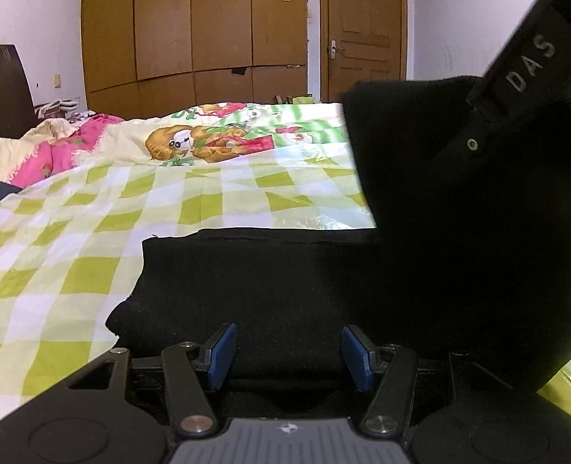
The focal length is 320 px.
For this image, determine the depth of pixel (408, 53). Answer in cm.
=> About 260.6 cm.
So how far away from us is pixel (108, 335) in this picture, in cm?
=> About 20.1 cm.
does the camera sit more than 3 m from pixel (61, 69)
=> No.
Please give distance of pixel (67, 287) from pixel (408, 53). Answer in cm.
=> About 332.1 cm.
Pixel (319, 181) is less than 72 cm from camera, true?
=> Yes.
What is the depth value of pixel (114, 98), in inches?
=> About 74.2 in.
